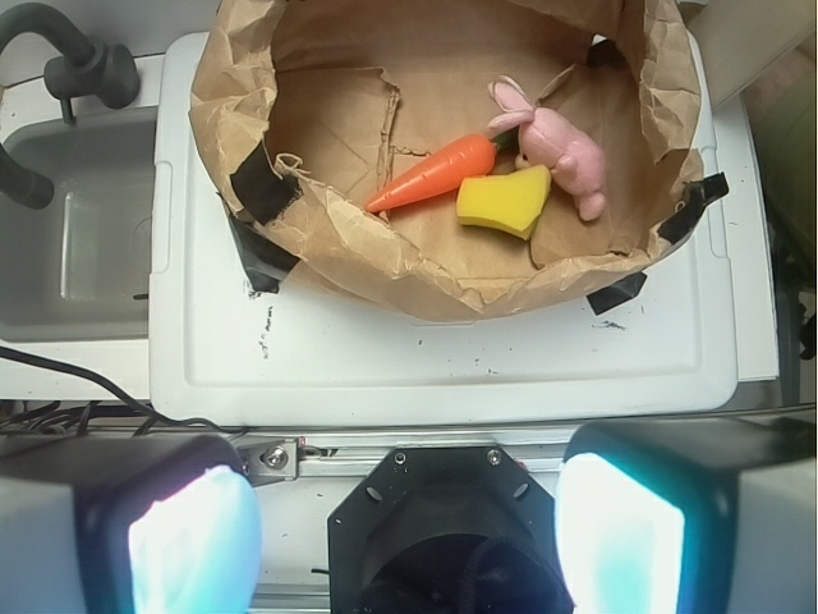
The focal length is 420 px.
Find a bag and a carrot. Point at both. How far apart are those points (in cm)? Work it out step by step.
Bag: at (384, 262), depth ≈ 17.6 cm
Carrot: at (436, 172), depth ≈ 27.7 cm
Difference across the image ≈ 8.0 cm
Depth difference = 27.7 - 17.6 = 10.1 cm
Distance = √(difference across the image² + depth difference²) = √(8.0² + 10.1²) = 12.9 cm
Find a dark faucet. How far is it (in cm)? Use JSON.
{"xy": [65, 64], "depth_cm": 28.0}
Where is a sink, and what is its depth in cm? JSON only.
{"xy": [78, 232], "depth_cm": 32.1}
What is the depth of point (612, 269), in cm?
17.0
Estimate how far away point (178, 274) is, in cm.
30.1
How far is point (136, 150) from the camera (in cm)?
31.9
